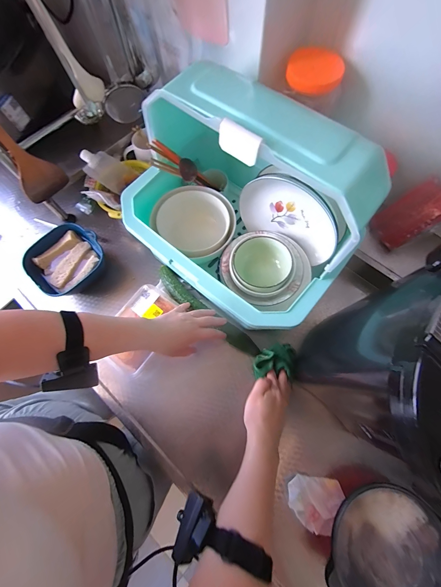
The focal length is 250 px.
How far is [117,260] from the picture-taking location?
61.6 cm

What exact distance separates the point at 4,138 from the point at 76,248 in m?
0.22

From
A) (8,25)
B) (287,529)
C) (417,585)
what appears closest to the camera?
(417,585)

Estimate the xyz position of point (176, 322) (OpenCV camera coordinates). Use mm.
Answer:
(-77, 51, 435)

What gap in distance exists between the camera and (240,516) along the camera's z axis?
0.997ft

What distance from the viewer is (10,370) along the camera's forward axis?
283 millimetres

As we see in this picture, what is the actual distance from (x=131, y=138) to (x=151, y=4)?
0.25 m

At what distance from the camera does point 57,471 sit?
0.30 meters

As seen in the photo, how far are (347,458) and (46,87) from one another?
1.11 meters

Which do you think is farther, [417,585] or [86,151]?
[86,151]

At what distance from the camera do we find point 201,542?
29.8 cm

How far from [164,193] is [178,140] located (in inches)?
4.25

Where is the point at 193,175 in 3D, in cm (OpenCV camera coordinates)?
(-5.2, -22.6, 47.3)

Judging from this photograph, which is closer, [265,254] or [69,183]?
[265,254]

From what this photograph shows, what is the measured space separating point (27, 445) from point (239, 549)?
281 millimetres

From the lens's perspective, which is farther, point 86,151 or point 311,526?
point 86,151

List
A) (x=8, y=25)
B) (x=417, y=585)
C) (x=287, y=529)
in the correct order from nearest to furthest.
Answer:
(x=417, y=585)
(x=287, y=529)
(x=8, y=25)

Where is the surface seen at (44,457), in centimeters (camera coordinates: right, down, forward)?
(-21.7, 20.4, 30.5)

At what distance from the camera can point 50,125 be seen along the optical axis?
0.50 meters

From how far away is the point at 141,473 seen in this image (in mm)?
456

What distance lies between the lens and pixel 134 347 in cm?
38.4

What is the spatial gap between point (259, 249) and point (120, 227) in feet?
1.25

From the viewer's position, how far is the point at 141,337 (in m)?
0.39
